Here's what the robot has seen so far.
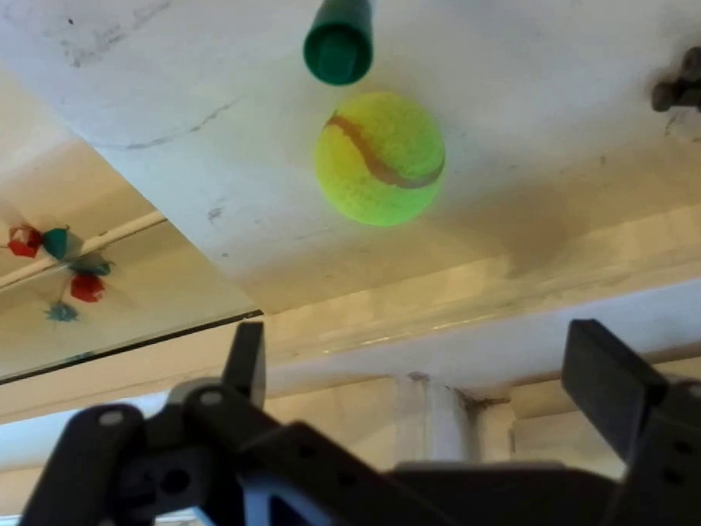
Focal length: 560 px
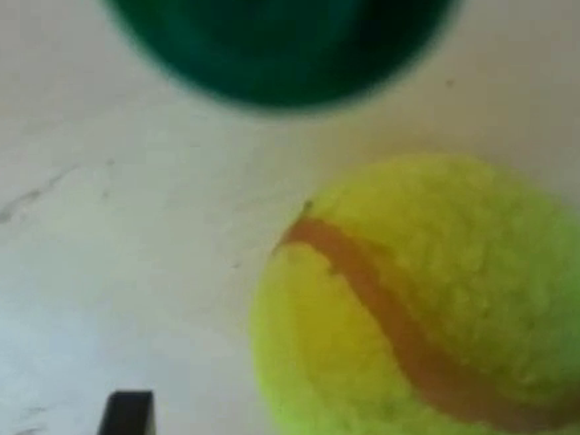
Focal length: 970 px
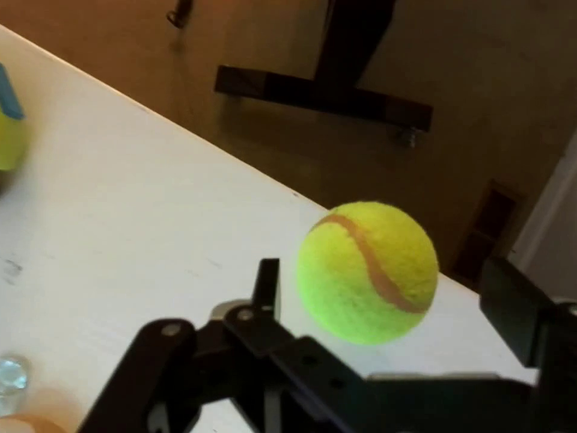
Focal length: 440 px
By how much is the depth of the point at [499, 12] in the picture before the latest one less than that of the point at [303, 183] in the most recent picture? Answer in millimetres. 1189 millimeters.
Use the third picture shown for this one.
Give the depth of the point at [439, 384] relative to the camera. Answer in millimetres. 93 millimeters.
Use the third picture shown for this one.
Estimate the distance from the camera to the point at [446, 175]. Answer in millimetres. 1379 millimeters.
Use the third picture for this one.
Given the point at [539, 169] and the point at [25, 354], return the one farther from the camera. The point at [539, 169].
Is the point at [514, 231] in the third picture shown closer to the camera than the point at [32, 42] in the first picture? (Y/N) N.
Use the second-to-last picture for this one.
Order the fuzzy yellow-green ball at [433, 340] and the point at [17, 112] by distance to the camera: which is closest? The fuzzy yellow-green ball at [433, 340].
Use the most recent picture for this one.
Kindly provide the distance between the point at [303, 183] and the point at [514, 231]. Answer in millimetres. 701 millimeters.
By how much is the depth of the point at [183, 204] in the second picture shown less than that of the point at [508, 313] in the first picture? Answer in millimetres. 101 millimeters.
